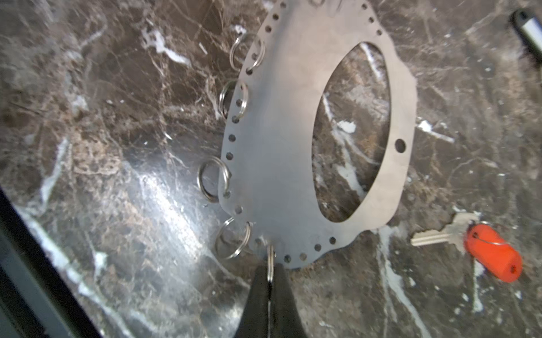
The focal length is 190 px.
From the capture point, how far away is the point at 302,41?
0.123m

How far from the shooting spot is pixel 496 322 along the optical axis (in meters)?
0.133

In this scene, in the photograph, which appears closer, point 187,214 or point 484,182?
point 187,214

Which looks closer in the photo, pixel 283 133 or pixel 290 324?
pixel 290 324

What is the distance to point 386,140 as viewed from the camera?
12.9 centimetres

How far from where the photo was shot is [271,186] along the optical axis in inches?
4.58

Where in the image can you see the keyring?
(245,101)

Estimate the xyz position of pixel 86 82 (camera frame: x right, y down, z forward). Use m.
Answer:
(-0.104, -0.046, 0.107)

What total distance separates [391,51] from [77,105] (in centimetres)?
19.8

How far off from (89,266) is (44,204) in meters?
0.039

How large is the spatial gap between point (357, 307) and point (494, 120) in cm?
16.2

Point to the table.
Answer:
(116,175)

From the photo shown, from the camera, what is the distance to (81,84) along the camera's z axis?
0.107 m

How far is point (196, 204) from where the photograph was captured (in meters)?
0.111

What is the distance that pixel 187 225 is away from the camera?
4.34 inches

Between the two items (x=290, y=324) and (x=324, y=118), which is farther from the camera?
(x=324, y=118)

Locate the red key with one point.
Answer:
[492, 255]

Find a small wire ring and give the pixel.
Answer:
(270,265)

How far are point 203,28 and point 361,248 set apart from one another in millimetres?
163

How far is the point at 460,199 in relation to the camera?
134 millimetres

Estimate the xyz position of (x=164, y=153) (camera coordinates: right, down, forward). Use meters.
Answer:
(-0.061, -0.009, 0.110)
